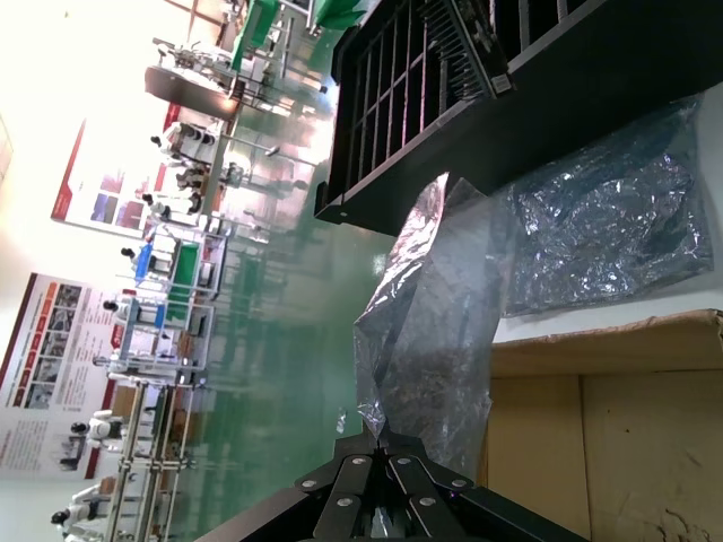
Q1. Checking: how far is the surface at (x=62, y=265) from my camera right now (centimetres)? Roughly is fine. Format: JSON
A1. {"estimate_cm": 669}

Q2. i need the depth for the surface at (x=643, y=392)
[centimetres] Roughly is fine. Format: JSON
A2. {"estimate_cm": 36}

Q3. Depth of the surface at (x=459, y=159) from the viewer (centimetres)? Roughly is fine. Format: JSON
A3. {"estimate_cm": 49}

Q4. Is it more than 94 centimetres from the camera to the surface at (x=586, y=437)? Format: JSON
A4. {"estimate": false}

